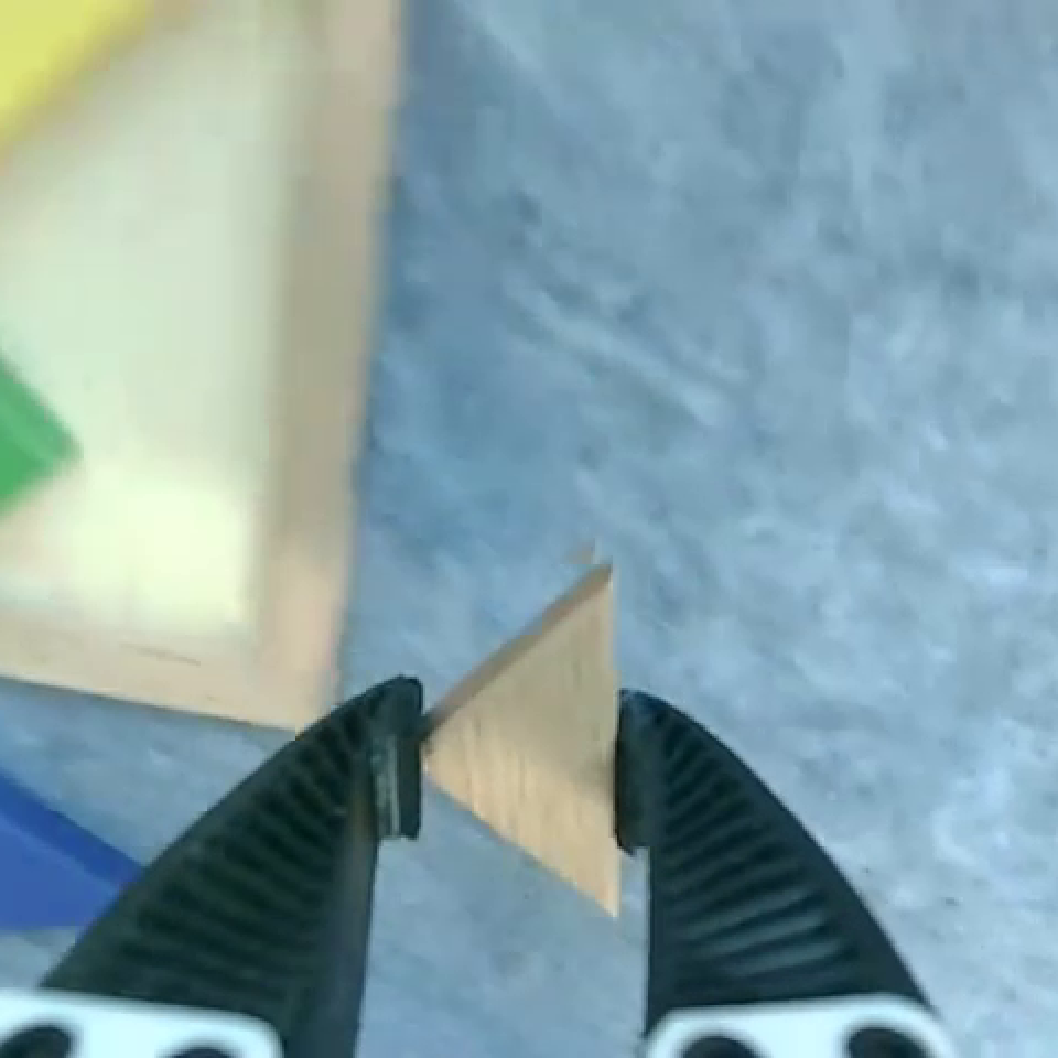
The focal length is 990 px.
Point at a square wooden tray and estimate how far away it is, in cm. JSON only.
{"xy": [333, 441], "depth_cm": 13.4}
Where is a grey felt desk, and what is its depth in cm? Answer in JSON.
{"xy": [860, 331], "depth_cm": 13.4}
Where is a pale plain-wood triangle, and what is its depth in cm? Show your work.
Location: (552, 823)
Opposite edges: (426, 737), (615, 734)
Size in pixels = sqrt((615 - 426)**2 + (737 - 734)**2) = 189 px
Actual size ~ 2.2 cm
Depth = focal length * actual size / size in pixels = 990 * 2.2 / 189 = 11.5 cm
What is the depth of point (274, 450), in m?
0.140
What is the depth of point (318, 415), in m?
0.133
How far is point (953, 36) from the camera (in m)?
0.121
